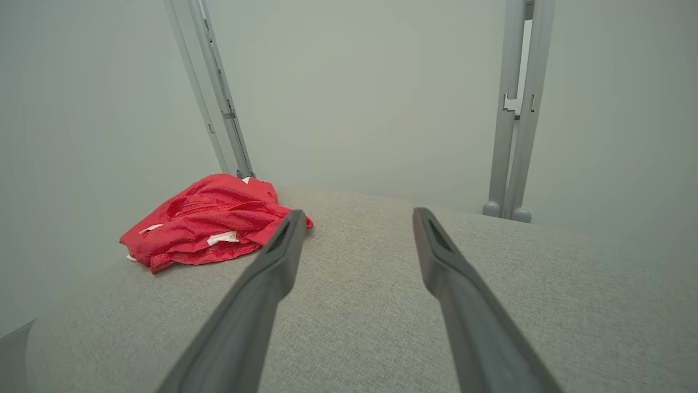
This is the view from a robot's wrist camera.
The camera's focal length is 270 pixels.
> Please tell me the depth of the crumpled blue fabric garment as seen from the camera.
no crumpled blue fabric garment in this image
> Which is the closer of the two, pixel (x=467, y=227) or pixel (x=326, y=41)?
pixel (x=467, y=227)
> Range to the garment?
39.9 centimetres
